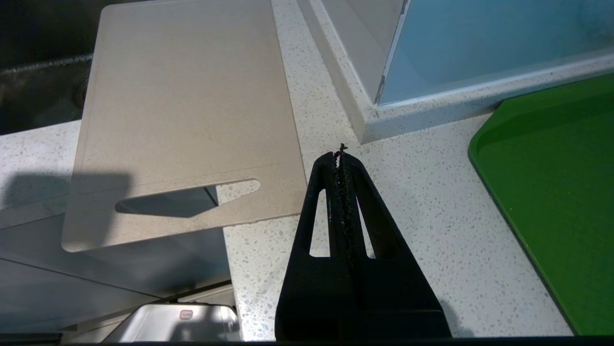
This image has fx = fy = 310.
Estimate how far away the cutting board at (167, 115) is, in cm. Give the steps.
Actual span ≈ 24.7 cm
Edges: (80, 130), (288, 95)
Apparent span = √((288 − 80)² + (130 − 95)²) = 211 px
Distance from the camera = focal length × actual span / apparent span = 310 × 24.7 / 211 = 36.3 cm
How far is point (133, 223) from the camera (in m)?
0.314
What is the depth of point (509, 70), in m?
0.349
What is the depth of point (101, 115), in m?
0.366
